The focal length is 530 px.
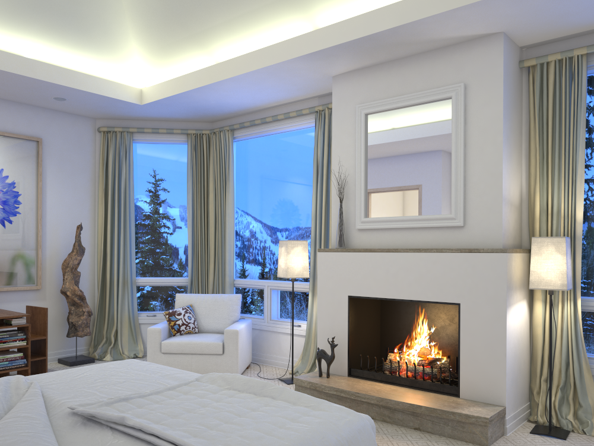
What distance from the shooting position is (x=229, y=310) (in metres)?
4.83

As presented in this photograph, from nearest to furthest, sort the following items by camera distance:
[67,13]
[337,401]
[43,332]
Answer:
[337,401], [67,13], [43,332]

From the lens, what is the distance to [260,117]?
529 centimetres

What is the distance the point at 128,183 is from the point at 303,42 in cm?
265

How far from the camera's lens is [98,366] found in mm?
2659

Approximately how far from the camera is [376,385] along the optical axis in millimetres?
3644

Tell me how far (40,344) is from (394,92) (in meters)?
3.63

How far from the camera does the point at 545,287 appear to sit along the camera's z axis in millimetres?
3153

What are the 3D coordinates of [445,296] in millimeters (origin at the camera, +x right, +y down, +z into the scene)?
(974, 483, 3434)

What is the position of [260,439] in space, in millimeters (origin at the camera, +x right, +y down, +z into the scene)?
(-110, 659, 1566)

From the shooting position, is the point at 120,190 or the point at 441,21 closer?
the point at 441,21

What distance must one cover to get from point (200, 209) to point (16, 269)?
6.09 ft

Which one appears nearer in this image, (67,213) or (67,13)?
(67,13)

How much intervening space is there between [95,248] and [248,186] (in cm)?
175

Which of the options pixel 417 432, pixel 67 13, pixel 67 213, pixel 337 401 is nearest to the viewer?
pixel 417 432

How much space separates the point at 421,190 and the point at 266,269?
6.80 feet

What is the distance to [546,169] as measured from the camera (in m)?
3.49

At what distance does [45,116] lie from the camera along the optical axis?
5.21 m

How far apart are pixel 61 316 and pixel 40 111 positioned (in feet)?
6.66

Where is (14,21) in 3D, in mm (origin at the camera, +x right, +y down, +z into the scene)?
(-2164, -1542, 4106)

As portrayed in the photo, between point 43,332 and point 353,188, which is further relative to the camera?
point 43,332

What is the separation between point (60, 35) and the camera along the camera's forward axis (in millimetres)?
4377

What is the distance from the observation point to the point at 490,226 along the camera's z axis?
337 centimetres
